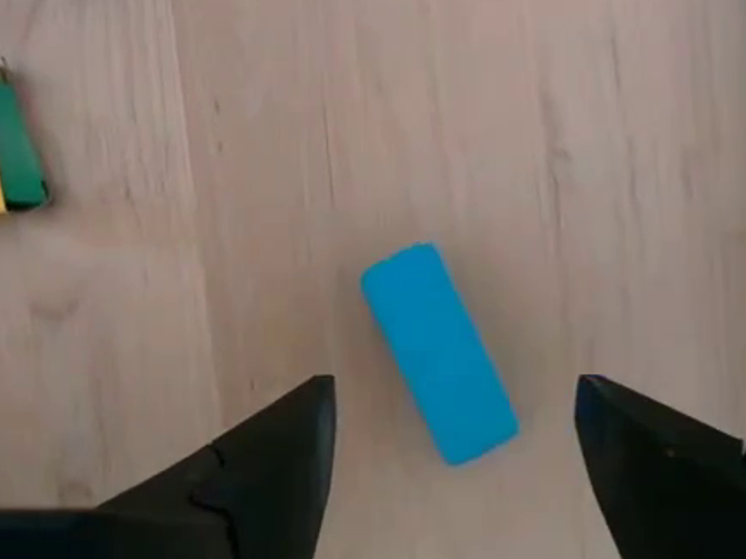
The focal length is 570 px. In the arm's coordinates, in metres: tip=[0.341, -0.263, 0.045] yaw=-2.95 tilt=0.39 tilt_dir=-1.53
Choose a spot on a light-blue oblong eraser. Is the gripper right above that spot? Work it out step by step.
Light-blue oblong eraser: at (439, 352)
Going straight down, the gripper lands at: (438, 375)
Error right in the image ≈ 0.000 m
Error up in the image ≈ 0.005 m
Image right, in the arm's axes = (cos(yaw), sin(yaw)) = (cos(-2.95), sin(-2.95)) = (-0.982, -0.190)
Image up, in the arm's axes = (-sin(yaw), cos(yaw)) = (0.190, -0.982)
Move = error right × image right + error up × image up = 0.000 × (-0.982, -0.190) + 0.005 × (0.190, -0.982) = (0.001, -0.005) m
Goal = tip + move = (0.341, -0.263) + (0.001, -0.005) = (0.342, -0.268) m
Length of the move = √(0.001² + (-0.005)²) = 0.005 m
Lined up (within 0.02 m)? 0.005 < 0.02, so yes
